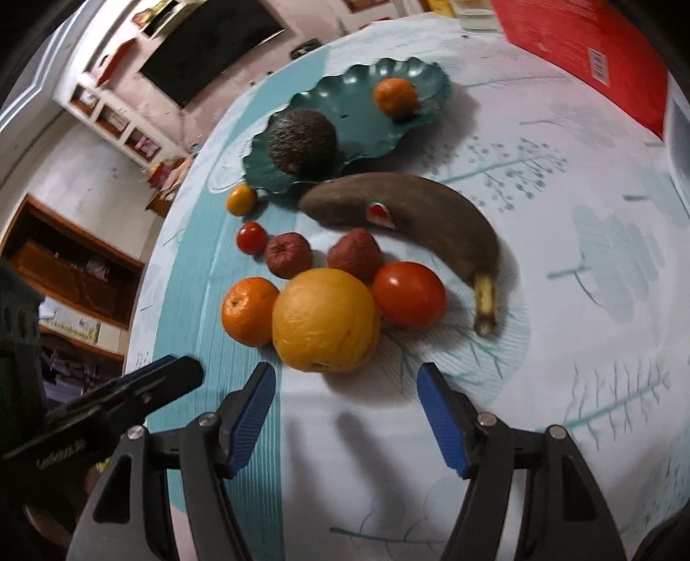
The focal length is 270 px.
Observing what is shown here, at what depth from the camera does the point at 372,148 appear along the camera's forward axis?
0.193 metres

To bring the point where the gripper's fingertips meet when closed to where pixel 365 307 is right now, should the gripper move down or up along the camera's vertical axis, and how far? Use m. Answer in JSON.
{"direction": "up", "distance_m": 0.032}

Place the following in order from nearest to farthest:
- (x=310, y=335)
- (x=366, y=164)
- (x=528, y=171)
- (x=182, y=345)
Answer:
(x=310, y=335) → (x=528, y=171) → (x=366, y=164) → (x=182, y=345)

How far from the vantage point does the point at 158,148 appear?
1.722m

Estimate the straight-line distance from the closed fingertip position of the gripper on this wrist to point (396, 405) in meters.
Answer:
0.031

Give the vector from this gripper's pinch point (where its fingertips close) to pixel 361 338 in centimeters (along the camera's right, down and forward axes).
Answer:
(0.5, -1.9, -1.7)

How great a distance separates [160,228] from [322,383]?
357.1 centimetres

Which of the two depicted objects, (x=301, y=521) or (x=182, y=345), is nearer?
(x=301, y=521)

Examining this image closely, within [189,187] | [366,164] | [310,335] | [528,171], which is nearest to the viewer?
[310,335]

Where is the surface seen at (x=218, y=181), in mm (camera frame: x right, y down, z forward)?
(-200, -182, 349)

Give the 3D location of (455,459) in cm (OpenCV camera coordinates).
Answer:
(3.3, 4.9, 6.4)

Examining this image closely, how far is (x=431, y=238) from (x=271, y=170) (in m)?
0.199

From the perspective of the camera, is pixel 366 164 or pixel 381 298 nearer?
pixel 381 298

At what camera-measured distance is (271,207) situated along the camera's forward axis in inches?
9.41

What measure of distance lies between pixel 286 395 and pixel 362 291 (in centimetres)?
8.8

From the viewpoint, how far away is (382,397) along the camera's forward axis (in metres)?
0.130

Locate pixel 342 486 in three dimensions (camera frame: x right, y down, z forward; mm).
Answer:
(-2, 104, 119)

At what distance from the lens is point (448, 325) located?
0.127 metres

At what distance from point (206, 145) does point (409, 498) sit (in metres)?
0.739

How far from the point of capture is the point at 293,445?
0.141 metres

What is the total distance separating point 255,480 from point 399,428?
0.363 ft

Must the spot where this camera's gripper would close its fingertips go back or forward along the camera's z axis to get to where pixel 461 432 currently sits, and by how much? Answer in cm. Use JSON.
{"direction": "back", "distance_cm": 6.2}

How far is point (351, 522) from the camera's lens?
107 millimetres

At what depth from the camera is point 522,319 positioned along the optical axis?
10.9 centimetres

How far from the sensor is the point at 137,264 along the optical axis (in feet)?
8.335

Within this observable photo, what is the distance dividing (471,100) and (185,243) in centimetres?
39.0

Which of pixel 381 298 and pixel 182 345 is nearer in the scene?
pixel 381 298
